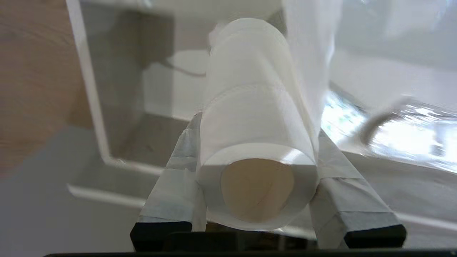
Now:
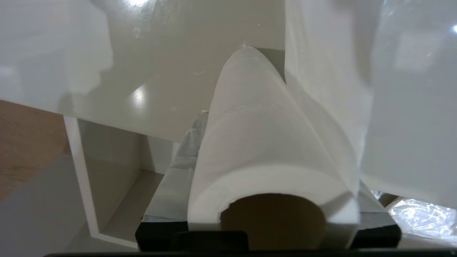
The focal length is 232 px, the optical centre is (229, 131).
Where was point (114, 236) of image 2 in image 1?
[123, 160]
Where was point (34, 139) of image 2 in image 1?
[32, 131]
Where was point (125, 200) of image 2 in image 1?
[130, 137]
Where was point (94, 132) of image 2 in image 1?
[105, 58]
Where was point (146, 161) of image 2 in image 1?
[146, 111]
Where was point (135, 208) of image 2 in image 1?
[140, 143]
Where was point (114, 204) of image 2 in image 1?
[121, 138]
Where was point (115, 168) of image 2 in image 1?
[121, 103]
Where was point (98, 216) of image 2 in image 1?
[109, 142]
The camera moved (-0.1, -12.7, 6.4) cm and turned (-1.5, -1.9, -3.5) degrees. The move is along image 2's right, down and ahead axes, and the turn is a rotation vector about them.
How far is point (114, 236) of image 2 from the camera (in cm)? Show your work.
Match in image 1: (123, 160)
Lens distortion: small
Corrected for the turn = (123, 160) rotated by (1.5, 1.9, 3.5) degrees = (131, 147)
Parallax in y = 147 - 236 = -89 px
Pixels from centre = 147 - 131 = 16 px
Depth = (focal length * move down - pixels from centre * move ahead) / parallax = (232 * (-12.7) - 16 * 6.4) / (-89) = (-2946.4 - 102.4) / (-89) = -3048.8 / (-89) = 34.3 cm
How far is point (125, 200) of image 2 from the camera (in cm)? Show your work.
Match in image 1: (130, 137)
Lens distortion: small
Corrected for the turn = (130, 137) rotated by (1.5, 1.9, 3.5) degrees = (139, 125)
Parallax in y = 125 - 200 = -75 px
Pixels from centre = 125 - 131 = -6 px
Depth = (focal length * move down - pixels from centre * move ahead) / parallax = (232 * (-12.7) - (-6) * 6.4) / (-75) = (-2946.4 - (-38.4)) / (-75) = -2908 / (-75) = 38.8 cm
